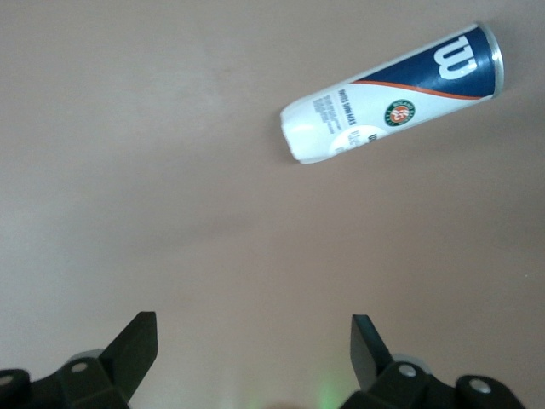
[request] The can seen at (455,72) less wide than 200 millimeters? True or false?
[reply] true
